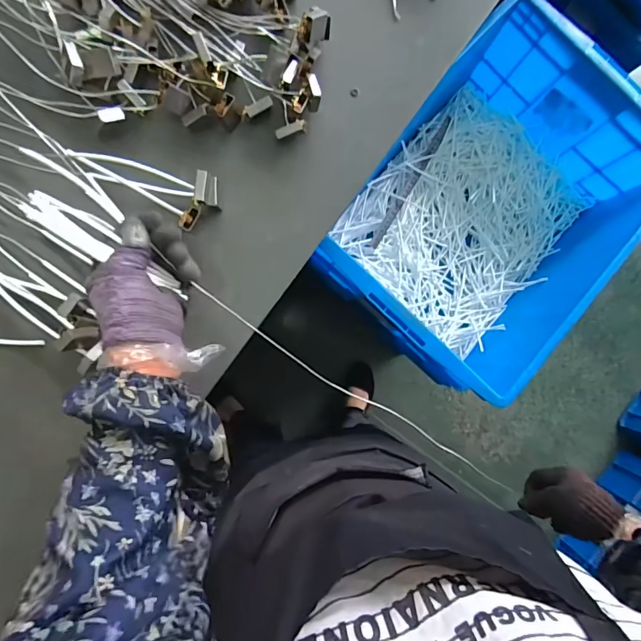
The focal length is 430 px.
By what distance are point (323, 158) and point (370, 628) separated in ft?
1.509

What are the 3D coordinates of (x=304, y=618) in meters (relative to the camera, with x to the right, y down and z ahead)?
(-0.008, 0.153, 0.228)

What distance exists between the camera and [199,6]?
47.3 cm

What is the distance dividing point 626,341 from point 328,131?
3.328 ft

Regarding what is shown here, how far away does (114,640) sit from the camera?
261 mm

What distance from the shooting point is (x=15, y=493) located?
49.7 cm

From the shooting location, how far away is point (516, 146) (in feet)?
2.586

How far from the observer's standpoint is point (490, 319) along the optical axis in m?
0.798

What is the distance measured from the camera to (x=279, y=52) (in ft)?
1.446

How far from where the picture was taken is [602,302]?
3.772ft

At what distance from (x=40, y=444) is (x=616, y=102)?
36.51 inches

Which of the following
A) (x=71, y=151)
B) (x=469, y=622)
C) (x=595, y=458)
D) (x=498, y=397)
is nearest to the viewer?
(x=469, y=622)

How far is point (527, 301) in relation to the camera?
0.739m

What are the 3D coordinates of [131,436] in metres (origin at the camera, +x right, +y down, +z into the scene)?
(-0.136, 0.083, 0.321)

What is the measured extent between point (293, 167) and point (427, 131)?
411 millimetres

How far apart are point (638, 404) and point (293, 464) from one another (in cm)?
102.7

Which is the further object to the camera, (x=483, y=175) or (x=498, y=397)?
(x=483, y=175)

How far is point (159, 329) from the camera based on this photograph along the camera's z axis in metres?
0.357

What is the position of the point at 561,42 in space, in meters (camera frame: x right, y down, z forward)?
(0.378, -0.436, 0.635)

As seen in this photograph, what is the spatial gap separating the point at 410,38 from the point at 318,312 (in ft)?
2.547

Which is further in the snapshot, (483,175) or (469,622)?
(483,175)

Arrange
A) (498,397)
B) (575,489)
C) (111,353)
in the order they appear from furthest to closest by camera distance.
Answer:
(498,397) > (575,489) > (111,353)

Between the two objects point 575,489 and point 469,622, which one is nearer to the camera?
point 469,622
